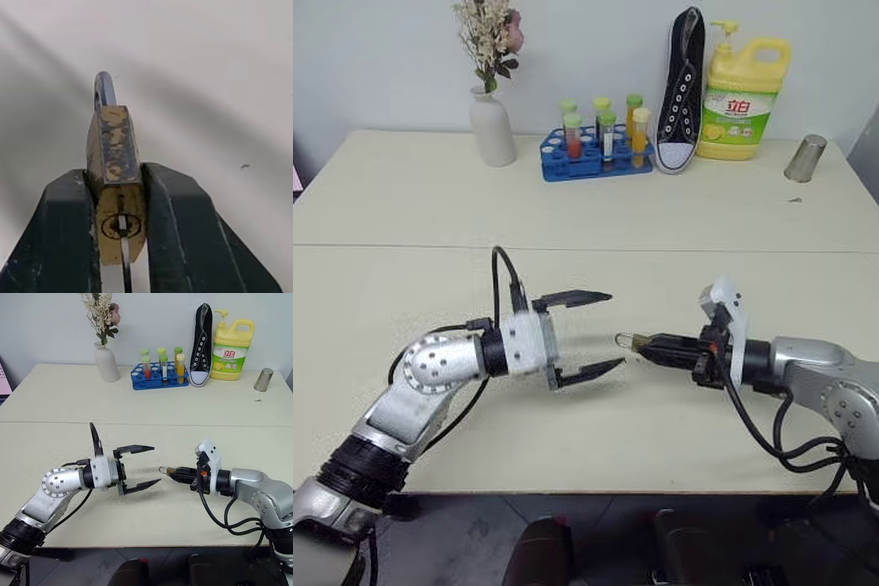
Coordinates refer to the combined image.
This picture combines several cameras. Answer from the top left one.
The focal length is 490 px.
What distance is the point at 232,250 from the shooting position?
7.3 centimetres

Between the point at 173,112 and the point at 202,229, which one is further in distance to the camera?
the point at 173,112

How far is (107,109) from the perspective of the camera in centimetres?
10.5

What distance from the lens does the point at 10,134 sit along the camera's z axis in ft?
0.811

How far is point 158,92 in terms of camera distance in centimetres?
23.6

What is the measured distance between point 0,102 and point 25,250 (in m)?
0.209

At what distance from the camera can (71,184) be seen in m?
0.088

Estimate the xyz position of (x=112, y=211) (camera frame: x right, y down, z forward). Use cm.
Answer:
(-0.7, 1.2, 9.1)

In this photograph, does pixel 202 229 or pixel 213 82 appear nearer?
pixel 202 229

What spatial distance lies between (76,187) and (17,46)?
230 mm

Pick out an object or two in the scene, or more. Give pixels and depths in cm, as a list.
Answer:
- brass padlock (111, 166): 9.4 cm

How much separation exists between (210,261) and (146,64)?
190 mm

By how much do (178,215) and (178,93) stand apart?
0.159 metres

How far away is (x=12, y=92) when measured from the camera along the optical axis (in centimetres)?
26.8

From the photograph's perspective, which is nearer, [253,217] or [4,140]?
[253,217]

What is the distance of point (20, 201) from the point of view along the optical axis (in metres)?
0.220

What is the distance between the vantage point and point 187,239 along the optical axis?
0.239 ft

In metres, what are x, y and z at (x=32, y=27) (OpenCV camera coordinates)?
(-0.073, -0.076, 0.302)
